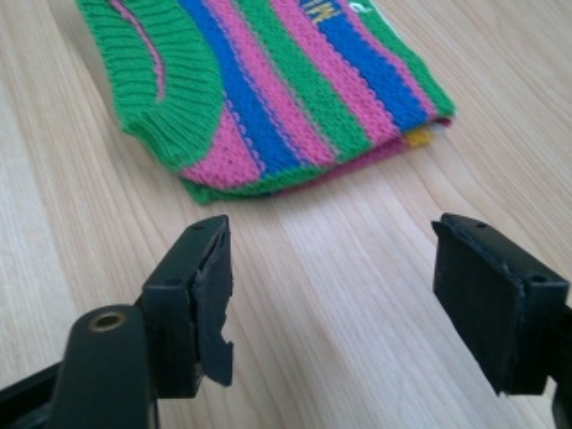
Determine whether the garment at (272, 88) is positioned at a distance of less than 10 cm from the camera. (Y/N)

N.

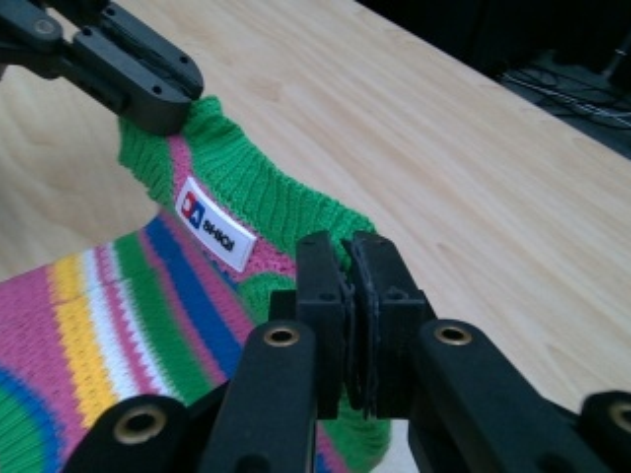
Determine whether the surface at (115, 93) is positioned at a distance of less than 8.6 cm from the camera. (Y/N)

N.

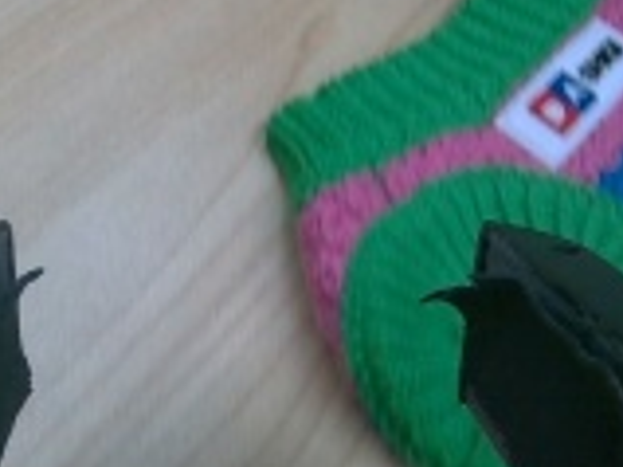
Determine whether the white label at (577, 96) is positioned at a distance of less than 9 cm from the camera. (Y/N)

N.

